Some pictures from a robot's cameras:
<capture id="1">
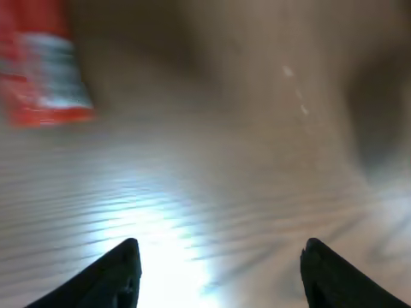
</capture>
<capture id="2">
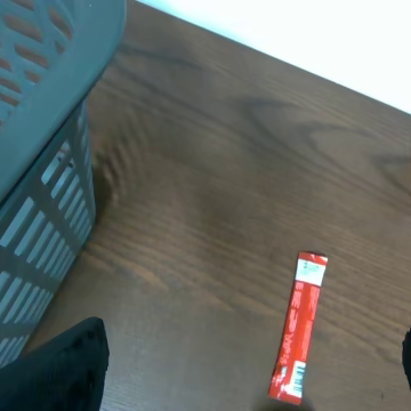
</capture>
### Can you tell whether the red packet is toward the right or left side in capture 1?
left

